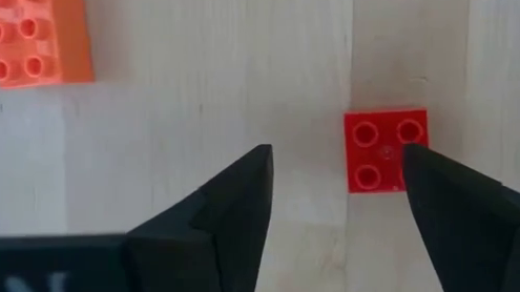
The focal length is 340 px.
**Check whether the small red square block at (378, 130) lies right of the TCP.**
yep

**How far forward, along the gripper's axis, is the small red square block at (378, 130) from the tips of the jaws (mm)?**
21 mm

